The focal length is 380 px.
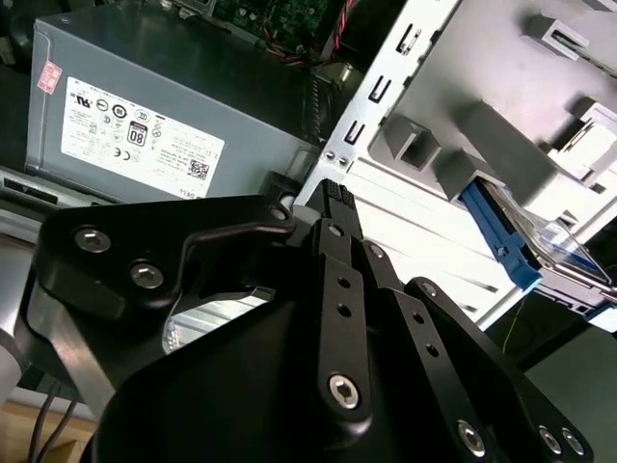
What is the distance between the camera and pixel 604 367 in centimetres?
156.6

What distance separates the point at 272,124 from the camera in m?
0.191

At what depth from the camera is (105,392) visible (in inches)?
2.45

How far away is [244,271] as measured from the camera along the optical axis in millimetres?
108

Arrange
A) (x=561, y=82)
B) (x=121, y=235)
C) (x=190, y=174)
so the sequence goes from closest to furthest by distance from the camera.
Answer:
1. (x=121, y=235)
2. (x=190, y=174)
3. (x=561, y=82)

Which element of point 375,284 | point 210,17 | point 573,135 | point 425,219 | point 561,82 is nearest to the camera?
point 375,284

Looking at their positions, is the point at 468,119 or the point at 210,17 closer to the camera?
the point at 210,17

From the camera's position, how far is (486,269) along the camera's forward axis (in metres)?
0.454

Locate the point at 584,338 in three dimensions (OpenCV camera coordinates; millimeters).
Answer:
(1223, 478, 1663)

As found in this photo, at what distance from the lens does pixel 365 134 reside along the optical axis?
176mm

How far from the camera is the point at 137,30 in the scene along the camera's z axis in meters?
0.208

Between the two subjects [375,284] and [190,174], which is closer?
[375,284]

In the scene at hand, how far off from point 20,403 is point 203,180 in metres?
0.579

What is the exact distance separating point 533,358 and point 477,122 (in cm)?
190.4

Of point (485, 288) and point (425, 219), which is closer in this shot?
point (425, 219)

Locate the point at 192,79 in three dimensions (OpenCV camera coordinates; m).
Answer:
(-0.058, -0.075, 0.190)

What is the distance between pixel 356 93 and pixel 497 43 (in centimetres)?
21.2

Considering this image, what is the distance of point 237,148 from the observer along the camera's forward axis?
0.645 ft

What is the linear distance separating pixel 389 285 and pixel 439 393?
1.71 inches

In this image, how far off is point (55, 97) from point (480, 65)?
305mm

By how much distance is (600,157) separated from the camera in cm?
35.2

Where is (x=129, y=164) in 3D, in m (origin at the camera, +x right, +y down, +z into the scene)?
(-0.095, -0.035, 0.202)

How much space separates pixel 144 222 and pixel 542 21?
33.0 centimetres
